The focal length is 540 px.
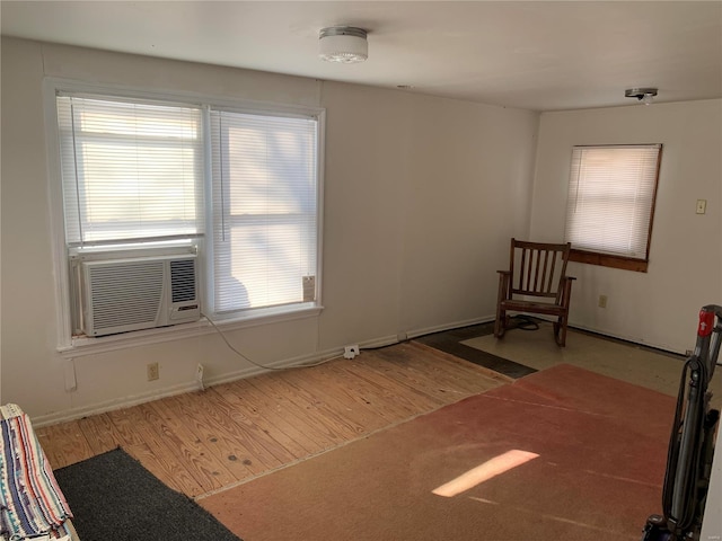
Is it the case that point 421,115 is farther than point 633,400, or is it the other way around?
point 421,115

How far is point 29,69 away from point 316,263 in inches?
80.8

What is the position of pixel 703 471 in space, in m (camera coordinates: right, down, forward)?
(1.18, 0.70, 1.85)

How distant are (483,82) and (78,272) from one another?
2.76 m

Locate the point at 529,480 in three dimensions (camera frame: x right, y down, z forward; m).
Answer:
(0.81, 1.01, 2.57)

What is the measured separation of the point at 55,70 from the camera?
8.92 feet

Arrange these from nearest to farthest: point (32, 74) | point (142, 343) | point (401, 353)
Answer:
point (32, 74), point (142, 343), point (401, 353)

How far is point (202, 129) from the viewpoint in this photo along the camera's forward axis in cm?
324

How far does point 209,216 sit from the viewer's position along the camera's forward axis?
11.0 feet

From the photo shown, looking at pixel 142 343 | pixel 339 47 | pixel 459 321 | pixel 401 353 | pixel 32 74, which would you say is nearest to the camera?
pixel 339 47

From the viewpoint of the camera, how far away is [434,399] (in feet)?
11.3

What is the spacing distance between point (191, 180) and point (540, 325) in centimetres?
360

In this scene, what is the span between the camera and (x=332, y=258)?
399cm

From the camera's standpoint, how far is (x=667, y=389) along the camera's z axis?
146 inches

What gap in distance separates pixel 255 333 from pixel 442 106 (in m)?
2.41

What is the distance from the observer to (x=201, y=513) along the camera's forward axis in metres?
2.26

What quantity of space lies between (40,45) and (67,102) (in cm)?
28

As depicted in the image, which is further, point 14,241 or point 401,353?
point 401,353

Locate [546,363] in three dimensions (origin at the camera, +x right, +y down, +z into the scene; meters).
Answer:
(1.44, 0.72, 4.14)

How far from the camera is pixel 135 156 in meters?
3.01

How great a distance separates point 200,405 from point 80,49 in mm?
2088

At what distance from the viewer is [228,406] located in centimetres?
327
